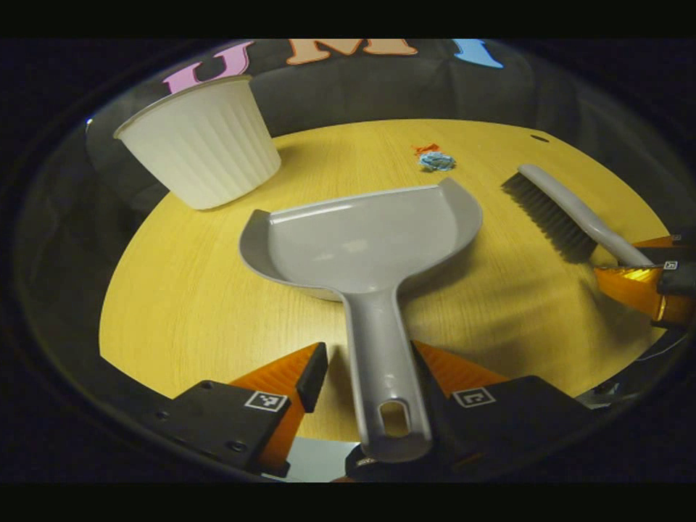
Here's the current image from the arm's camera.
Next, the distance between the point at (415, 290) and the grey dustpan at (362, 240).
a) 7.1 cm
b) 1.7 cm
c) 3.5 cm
a

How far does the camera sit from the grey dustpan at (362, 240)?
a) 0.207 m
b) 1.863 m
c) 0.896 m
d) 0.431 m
a

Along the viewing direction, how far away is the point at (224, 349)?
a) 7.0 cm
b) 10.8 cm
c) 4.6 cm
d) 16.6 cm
d

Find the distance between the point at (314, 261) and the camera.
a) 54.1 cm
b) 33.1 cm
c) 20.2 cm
c

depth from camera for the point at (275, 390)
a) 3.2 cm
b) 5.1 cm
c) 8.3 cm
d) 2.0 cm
c

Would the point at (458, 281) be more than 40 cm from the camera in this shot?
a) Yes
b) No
b

